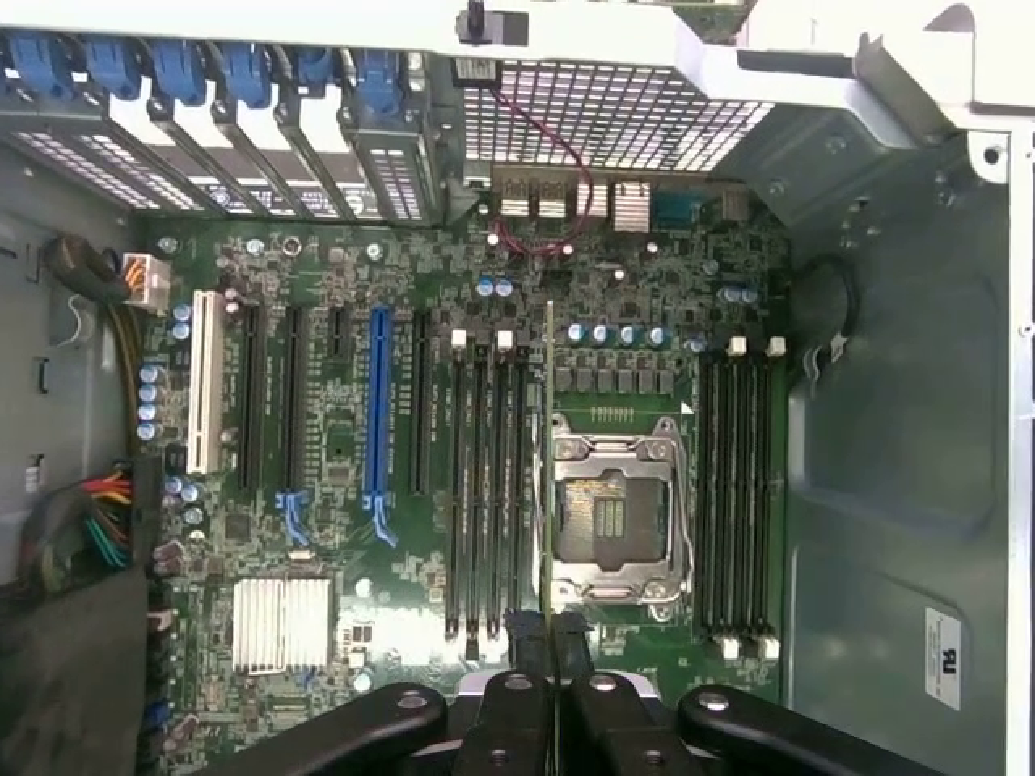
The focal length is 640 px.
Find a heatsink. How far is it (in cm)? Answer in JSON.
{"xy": [282, 615], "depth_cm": 30.2}
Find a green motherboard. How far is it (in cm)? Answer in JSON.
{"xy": [358, 540], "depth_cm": 31.1}
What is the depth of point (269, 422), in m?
0.31
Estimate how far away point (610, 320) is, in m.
0.32
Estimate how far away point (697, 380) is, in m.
0.32
